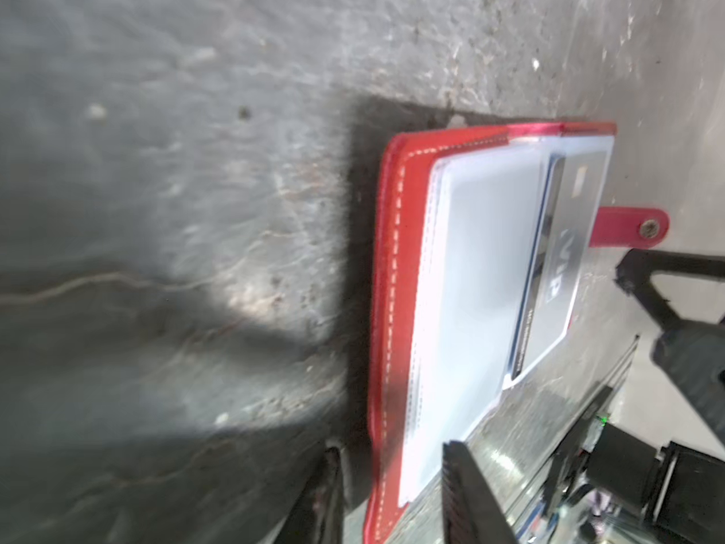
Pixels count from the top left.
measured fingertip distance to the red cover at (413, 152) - 72 millimeters
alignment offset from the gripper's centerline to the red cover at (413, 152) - right: 4 millimeters and up: 71 millimeters
